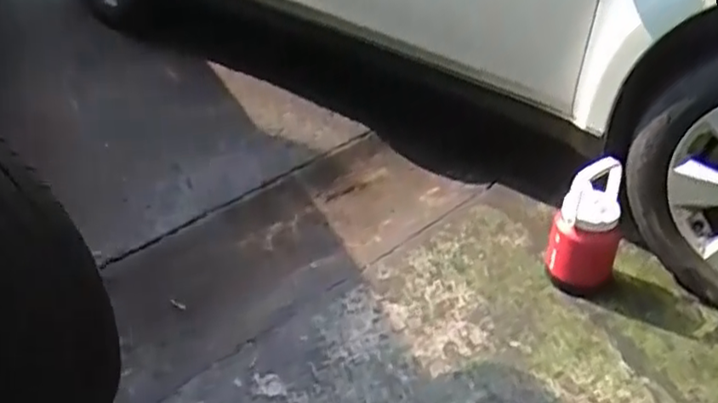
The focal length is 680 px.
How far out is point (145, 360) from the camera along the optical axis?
1617 mm

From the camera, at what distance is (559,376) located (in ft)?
4.810

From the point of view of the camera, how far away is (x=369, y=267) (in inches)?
69.81

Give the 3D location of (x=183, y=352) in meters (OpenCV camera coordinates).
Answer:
(-0.413, 0.355, 1.611)

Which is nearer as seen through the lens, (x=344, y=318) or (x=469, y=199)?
(x=344, y=318)

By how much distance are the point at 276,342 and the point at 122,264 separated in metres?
0.578

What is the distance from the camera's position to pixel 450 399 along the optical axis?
1395 millimetres

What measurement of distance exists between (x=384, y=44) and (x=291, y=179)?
3.014 feet

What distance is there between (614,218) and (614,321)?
24.2 cm

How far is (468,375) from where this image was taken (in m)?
1.462

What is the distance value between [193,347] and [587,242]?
96.8 centimetres

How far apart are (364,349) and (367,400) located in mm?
143

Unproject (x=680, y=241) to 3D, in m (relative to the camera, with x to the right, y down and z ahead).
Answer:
(0.815, 0.100, 1.738)

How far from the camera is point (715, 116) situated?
1.504 meters

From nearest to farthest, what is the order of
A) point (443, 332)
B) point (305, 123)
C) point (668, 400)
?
point (668, 400) → point (443, 332) → point (305, 123)

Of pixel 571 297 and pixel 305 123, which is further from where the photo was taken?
pixel 305 123

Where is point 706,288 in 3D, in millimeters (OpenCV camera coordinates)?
(854, 214, 1683)

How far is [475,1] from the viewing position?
1.400 metres

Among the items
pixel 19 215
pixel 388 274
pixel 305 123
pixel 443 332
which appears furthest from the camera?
pixel 305 123

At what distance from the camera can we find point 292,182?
221.1 centimetres

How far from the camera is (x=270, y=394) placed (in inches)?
56.00

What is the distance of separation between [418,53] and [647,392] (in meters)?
0.863

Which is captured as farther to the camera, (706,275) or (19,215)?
(706,275)
